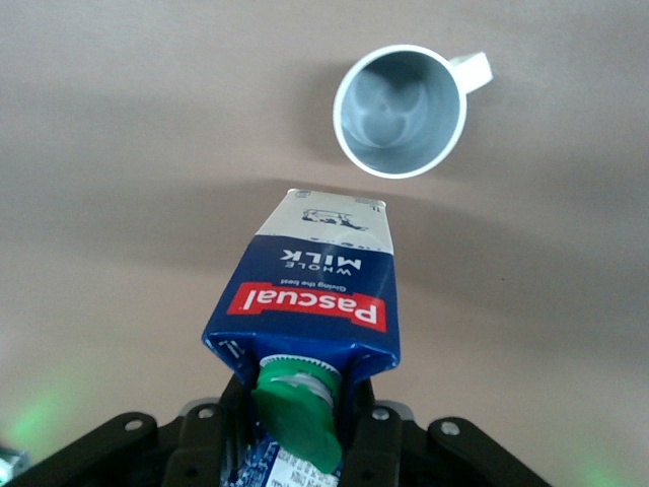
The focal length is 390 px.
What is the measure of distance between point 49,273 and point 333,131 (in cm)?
33.9

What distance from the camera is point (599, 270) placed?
0.381 m

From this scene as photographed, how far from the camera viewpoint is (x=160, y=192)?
0.376 meters

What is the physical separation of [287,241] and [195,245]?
24.0 cm

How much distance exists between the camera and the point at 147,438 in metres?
0.106

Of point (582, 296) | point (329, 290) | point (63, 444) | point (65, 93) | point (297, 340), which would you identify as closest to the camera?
point (297, 340)

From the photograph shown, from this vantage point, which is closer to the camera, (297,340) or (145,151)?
(297,340)

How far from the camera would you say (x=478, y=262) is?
0.385 m

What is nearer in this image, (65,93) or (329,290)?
(329,290)

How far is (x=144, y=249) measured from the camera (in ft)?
1.317

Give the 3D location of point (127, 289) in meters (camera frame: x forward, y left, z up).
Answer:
(0.421, 0.216, -0.045)

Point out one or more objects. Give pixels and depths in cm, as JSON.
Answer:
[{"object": "round green cap", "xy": [296, 406], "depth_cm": 12.2}, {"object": "milk", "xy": [309, 294], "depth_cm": 14.6}]

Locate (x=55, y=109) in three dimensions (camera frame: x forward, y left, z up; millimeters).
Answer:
(351, 246, 125)

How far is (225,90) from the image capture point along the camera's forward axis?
337 millimetres

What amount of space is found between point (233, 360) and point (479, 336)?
0.351 metres

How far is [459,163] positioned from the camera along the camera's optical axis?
0.349 m

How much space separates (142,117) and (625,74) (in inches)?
16.07

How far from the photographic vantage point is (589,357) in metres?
0.422
